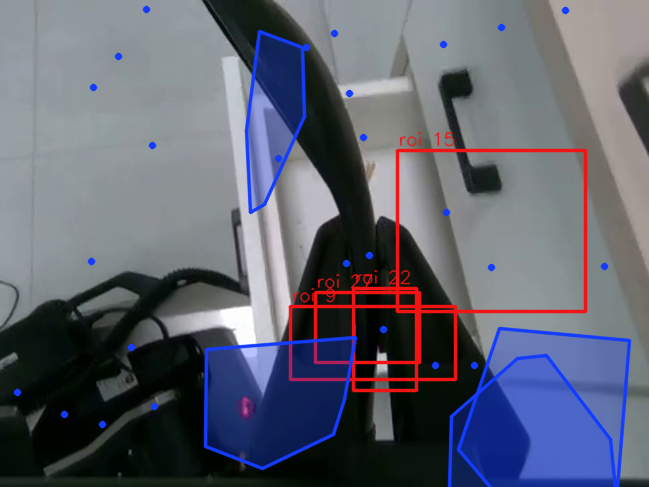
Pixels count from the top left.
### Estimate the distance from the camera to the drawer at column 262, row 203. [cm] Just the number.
47.4

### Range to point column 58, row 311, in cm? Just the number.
66.2

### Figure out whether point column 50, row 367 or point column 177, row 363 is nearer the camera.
point column 50, row 367

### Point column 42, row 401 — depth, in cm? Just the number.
66.6

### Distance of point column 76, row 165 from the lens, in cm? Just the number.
104.5

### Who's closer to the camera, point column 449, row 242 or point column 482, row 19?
point column 482, row 19

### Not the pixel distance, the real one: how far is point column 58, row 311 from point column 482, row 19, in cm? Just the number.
67.7

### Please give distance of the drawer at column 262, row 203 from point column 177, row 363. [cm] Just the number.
40.4

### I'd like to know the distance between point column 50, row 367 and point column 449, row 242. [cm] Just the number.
60.1

